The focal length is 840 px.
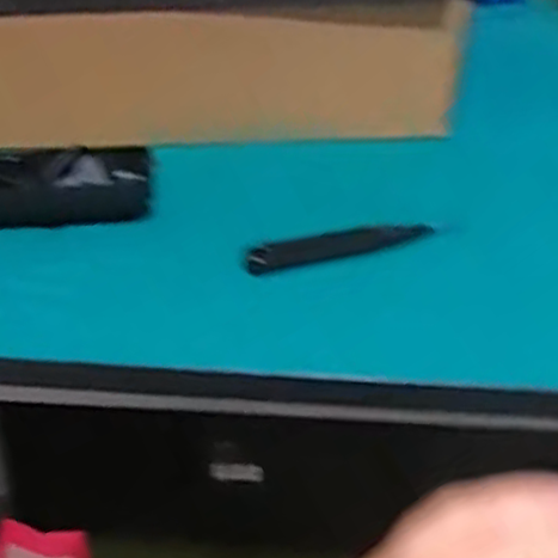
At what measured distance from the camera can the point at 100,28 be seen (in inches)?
20.54

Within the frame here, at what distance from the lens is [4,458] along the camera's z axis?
1110mm

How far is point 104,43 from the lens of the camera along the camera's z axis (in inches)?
20.88

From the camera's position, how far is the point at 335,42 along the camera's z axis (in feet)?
1.802

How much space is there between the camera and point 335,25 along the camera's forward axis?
54.2 centimetres

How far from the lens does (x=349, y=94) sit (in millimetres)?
571

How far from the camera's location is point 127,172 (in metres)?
0.485
